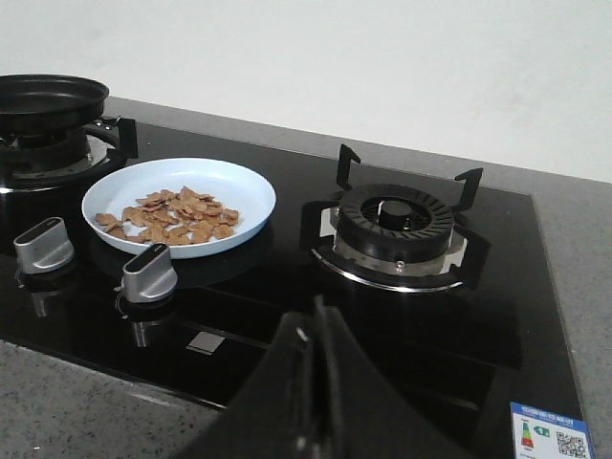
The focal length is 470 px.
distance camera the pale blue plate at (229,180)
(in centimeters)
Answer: I'd estimate 53.1 cm.
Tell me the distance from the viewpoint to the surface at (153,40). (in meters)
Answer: It's 0.754 m away.
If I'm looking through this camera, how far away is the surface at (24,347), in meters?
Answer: Its depth is about 0.320 m.
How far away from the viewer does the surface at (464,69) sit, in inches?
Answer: 25.4 in, roughly.
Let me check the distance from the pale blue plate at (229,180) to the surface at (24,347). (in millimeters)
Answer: That's roughly 269 mm.
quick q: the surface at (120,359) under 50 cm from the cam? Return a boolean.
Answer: true
